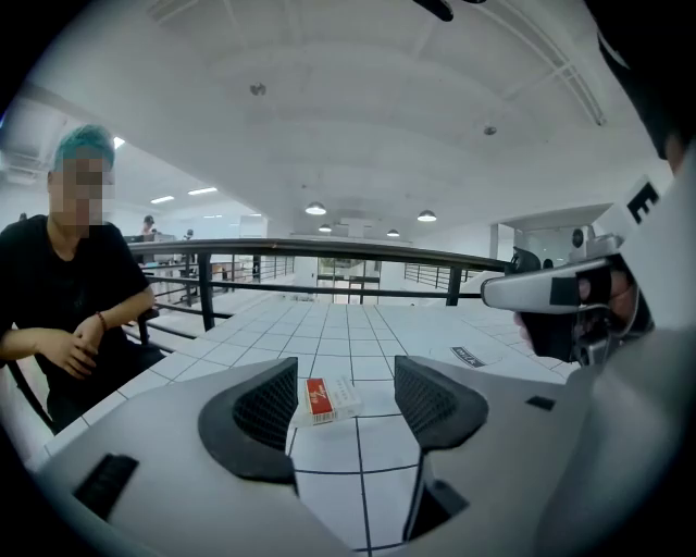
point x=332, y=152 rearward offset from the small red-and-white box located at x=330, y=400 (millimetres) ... 3150
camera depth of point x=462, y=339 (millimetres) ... 364
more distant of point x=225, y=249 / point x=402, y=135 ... point x=402, y=135
